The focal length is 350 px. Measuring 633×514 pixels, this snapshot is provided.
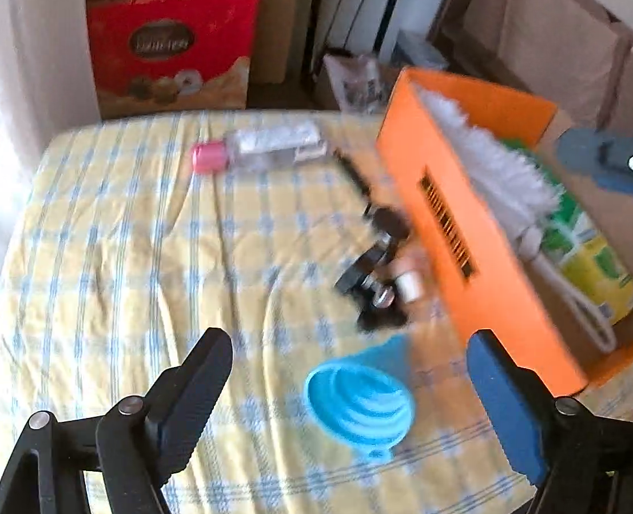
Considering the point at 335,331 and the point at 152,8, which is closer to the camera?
the point at 335,331

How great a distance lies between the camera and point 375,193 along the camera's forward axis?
303 millimetres

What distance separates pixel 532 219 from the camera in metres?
0.26

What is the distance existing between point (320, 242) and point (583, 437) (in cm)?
22.5

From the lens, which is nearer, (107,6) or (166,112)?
(107,6)

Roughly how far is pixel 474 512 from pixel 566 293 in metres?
0.20

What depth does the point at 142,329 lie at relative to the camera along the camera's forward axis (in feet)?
0.67

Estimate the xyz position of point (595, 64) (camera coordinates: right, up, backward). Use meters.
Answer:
(0.866, 0.609, -0.722)

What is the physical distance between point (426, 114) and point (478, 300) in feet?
0.48

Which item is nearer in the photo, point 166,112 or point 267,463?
point 267,463

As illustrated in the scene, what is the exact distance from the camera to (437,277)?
0.26m

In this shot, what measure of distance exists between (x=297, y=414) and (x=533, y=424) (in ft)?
0.50

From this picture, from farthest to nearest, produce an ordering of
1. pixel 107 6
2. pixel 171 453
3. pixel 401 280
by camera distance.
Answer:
pixel 107 6
pixel 401 280
pixel 171 453

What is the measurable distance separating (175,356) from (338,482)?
12.1 centimetres

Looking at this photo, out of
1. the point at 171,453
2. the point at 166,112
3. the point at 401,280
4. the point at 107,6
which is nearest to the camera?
the point at 171,453

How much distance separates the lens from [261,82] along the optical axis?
66.4 cm

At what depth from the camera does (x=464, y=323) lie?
0.23m

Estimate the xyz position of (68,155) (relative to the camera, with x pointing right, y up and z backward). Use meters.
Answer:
(-0.240, 0.094, -0.266)

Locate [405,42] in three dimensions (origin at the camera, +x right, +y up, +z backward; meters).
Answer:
(0.234, 0.593, -0.819)

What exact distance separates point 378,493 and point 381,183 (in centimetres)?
24.9

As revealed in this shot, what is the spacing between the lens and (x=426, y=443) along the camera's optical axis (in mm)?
192

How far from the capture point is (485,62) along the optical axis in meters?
0.73

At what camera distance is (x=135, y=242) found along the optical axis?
23.5cm
